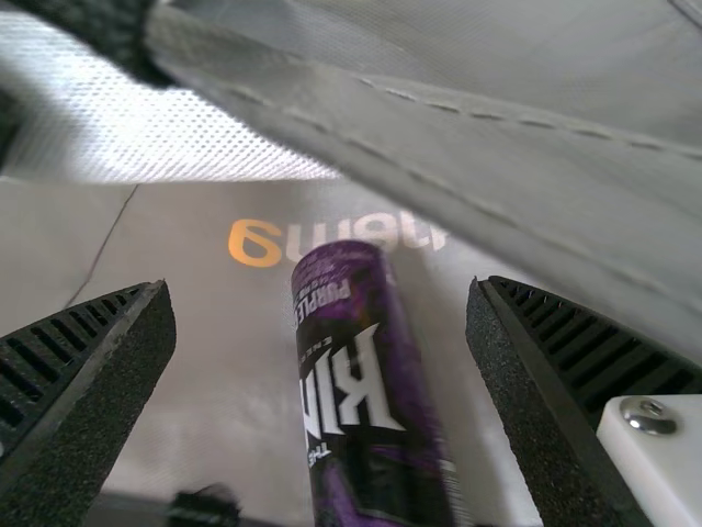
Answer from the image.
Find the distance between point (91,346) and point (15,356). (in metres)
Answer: They're about 0.012 metres apart.
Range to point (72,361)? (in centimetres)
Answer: 7.9 centimetres, roughly.
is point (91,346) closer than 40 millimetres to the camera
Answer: no
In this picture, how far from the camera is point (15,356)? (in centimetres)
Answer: Estimated at 7.8 centimetres.
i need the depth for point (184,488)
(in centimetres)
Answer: I'd estimate 15.7 centimetres.
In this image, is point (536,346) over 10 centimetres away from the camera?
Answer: no
